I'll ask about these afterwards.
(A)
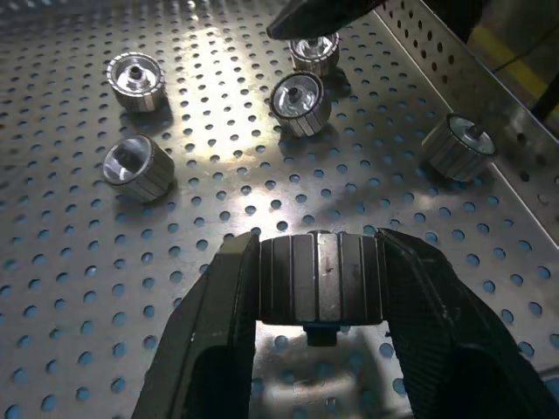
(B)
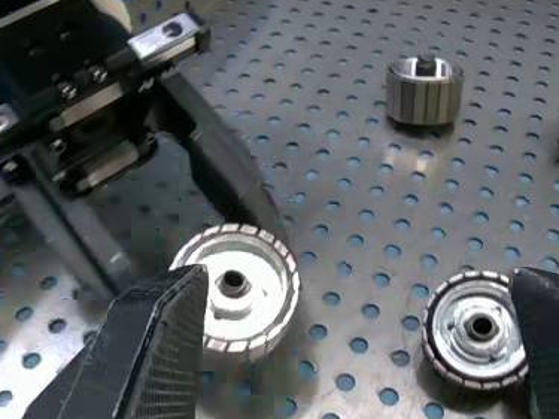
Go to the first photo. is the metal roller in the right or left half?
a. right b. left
a
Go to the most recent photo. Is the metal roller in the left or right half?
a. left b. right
b
